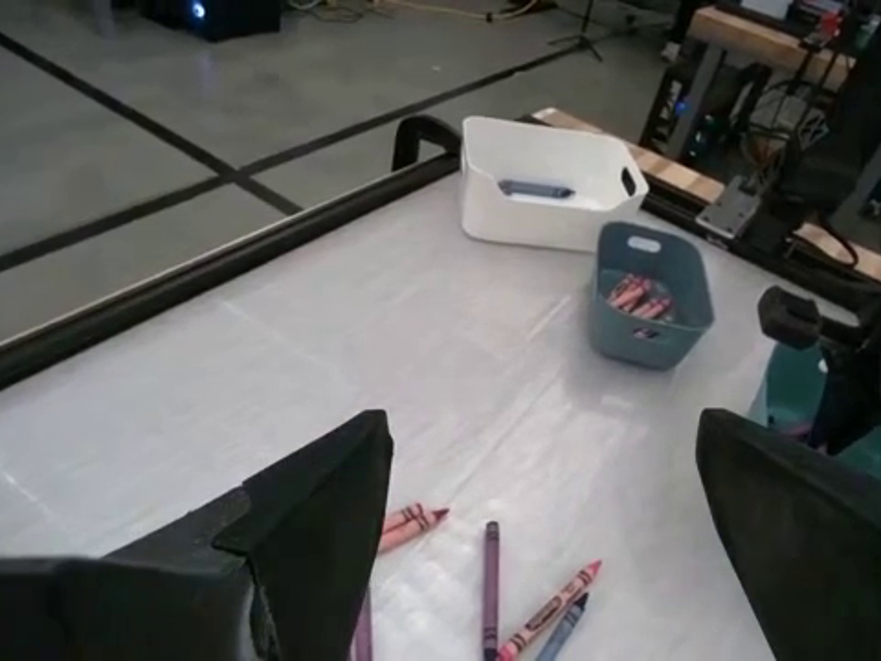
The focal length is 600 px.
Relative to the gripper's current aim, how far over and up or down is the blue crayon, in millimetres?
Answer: right 34 millimeters, down 230 millimeters
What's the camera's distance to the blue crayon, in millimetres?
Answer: 352 millimeters
